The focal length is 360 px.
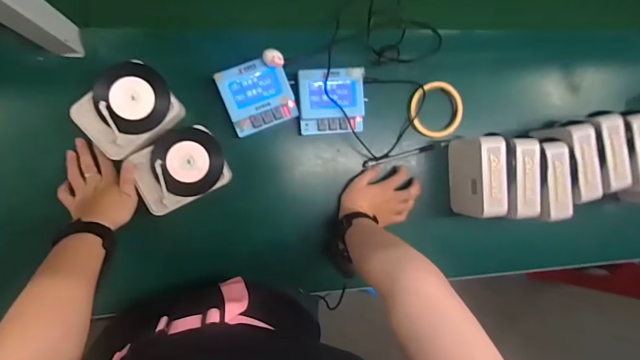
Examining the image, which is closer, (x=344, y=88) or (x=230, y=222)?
(x=344, y=88)

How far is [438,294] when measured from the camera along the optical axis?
1.135ft

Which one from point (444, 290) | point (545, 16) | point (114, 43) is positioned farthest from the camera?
point (545, 16)

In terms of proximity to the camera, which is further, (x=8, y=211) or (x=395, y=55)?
(x=8, y=211)

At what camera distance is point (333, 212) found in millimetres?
613

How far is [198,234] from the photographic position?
2.083 feet

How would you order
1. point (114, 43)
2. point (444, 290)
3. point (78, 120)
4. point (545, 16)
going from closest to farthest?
point (444, 290) → point (78, 120) → point (114, 43) → point (545, 16)

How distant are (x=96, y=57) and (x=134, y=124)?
14.0cm

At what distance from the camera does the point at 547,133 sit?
59.4cm

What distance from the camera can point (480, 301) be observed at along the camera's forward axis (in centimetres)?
181.6

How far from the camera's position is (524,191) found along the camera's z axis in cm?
55.2

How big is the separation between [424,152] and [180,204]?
413 mm

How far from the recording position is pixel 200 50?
24.80 inches

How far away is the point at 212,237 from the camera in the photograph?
0.64 metres

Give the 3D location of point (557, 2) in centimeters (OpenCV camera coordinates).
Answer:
(43.6, -32.6, 65.4)

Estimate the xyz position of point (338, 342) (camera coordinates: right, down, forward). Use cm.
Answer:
(3.1, 27.4, 59.9)

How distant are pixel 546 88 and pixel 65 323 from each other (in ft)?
2.80

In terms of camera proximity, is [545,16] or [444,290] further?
[545,16]

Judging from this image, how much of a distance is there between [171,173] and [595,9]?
0.78 m

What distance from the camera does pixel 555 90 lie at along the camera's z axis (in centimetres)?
70.5

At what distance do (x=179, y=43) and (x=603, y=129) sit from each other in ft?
2.33

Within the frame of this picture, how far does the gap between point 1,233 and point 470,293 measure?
6.088ft

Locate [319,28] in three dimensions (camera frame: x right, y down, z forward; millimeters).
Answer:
(-1, -260, 611)
